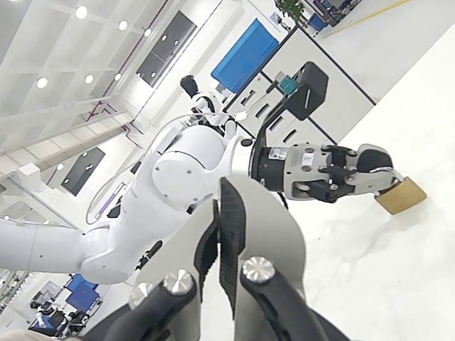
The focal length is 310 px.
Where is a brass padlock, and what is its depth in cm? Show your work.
Location: (401, 193)
Edge pixels: (385, 209), (418, 186)
Size in pixels = √((418 − 385)² + (209 − 186)²) = 40 px
Actual size ≈ 4.3 cm
Distance from the camera = focal length × actual size / size in pixels = 310 × 4.3 / 40 = 33.3 cm
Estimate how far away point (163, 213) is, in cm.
45.0
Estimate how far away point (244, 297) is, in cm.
8.6
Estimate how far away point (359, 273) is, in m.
0.348
